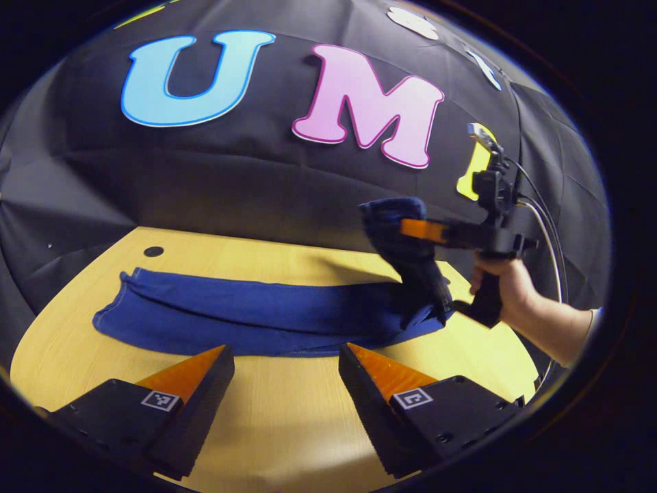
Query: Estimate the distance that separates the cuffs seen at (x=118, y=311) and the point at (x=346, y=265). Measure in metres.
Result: 0.546 metres
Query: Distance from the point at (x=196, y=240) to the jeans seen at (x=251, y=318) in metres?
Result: 0.331 metres
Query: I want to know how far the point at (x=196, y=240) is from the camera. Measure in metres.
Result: 0.511 metres
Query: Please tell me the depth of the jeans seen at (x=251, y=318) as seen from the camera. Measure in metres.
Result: 0.329 metres
